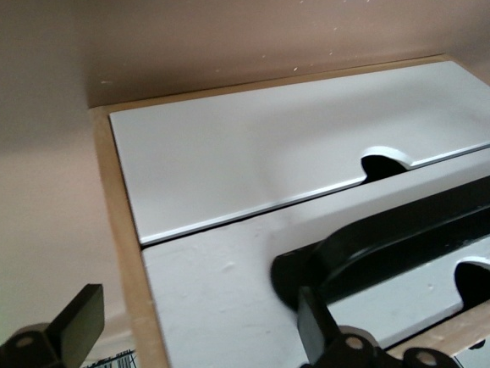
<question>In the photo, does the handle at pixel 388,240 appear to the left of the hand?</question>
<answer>no</answer>
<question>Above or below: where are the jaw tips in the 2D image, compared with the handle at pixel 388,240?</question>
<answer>below</answer>
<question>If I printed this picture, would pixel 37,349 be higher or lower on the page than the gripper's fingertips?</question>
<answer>lower</answer>
